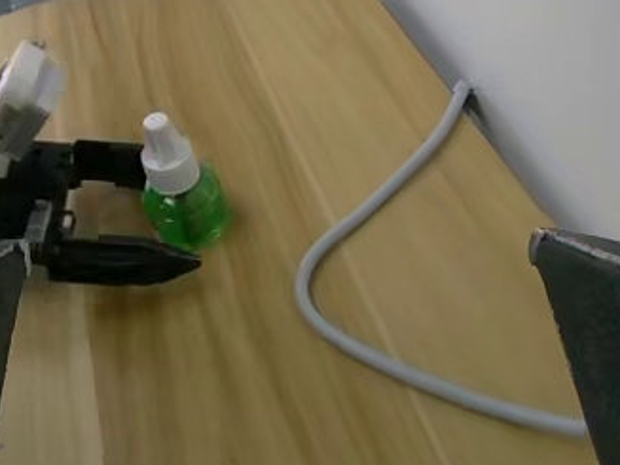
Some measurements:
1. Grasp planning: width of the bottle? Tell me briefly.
That'd be about 4.0 cm.
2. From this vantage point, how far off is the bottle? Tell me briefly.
Close to 39.8 cm.
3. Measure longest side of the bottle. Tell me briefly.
Roughly 7.1 cm.
